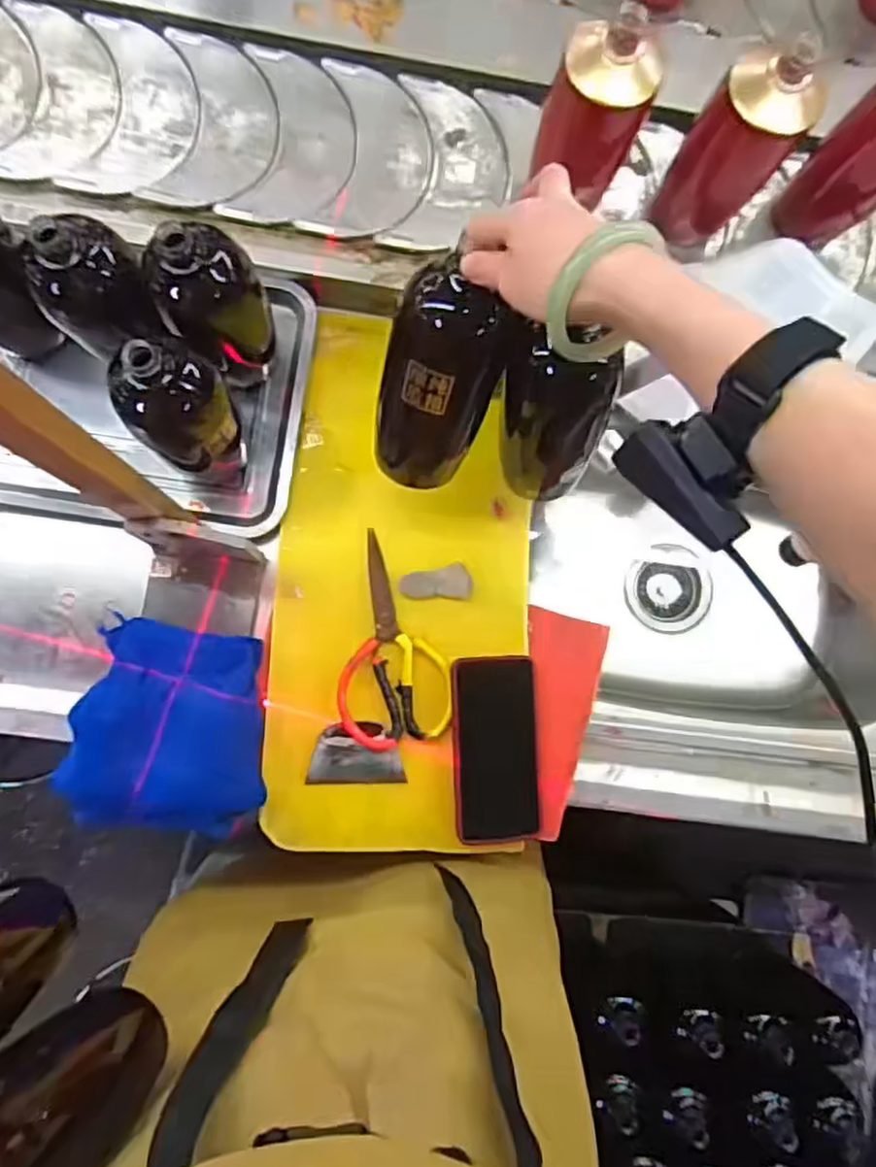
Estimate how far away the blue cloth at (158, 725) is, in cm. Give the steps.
Opposite edges: (154, 619), (154, 826)
Physical size across the line of sight ≈ 18.5 cm
Size in the image = 826 - 619 = 207 px
Focal length ≈ 690 px
Distance from the camera = focal length × physical size / size in the image = 690 × 18.5 / 207 = 61.7 cm
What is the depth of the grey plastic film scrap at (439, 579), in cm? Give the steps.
Opposite edges: (398, 582), (473, 582)
Physical size across the line of sight ≈ 7.2 cm
Size in the image = 473 - 398 = 75 px
Distance from the camera = focal length × physical size / size in the image = 690 × 7.2 / 75 = 66.2 cm
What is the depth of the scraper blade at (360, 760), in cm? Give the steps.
Opposite edges: (306, 775), (406, 775)
Physical size across the line of sight ≈ 9.2 cm
Size in the image = 406 - 306 = 100 px
Distance from the camera = focal length × physical size / size in the image = 690 × 9.2 / 100 = 63.5 cm
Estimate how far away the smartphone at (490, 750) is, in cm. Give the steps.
Opposite edges: (491, 657), (497, 844)
Physical size across the line of sight ≈ 17.3 cm
Size in the image = √((497 - 491)² + (844 - 657)²) = 187 px
Distance from the camera = focal length × physical size / size in the image = 690 × 17.3 / 187 = 63.8 cm
